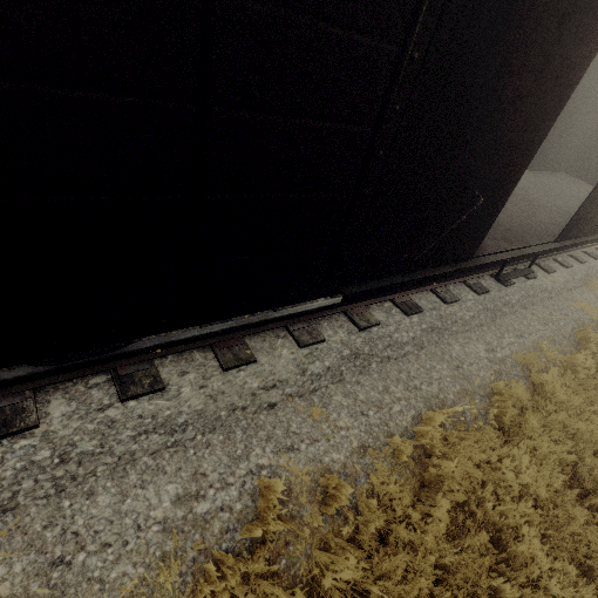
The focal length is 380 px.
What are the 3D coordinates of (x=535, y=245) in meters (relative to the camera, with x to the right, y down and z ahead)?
(4.16, -0.92, 6.31)

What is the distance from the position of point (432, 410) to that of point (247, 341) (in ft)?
8.36

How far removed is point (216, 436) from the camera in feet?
12.5

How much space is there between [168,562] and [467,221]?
4.48 meters

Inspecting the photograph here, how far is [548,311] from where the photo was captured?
7517 mm

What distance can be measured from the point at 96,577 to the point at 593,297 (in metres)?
10.7

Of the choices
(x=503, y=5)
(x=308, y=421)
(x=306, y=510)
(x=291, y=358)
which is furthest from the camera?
(x=291, y=358)

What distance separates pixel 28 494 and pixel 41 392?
91cm

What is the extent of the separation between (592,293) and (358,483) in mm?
8522

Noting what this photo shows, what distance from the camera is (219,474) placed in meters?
3.52

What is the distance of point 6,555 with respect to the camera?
2771 millimetres

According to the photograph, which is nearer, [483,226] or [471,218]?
[471,218]

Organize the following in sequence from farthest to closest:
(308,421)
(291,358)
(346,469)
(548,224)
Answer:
(548,224)
(291,358)
(308,421)
(346,469)

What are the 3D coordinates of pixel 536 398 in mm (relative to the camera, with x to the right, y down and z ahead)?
(3836, 1607, 5722)

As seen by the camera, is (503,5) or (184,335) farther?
(184,335)

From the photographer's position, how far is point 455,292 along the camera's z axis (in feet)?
22.6

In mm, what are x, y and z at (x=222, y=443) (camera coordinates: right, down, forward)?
(-751, 1451, 3762)

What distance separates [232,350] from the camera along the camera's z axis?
4475 mm

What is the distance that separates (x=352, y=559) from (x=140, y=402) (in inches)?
95.9

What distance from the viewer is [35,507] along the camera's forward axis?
9.99 ft

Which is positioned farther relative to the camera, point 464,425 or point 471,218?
point 464,425

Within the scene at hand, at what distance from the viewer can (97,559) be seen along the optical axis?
285cm

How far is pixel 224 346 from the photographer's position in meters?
4.48
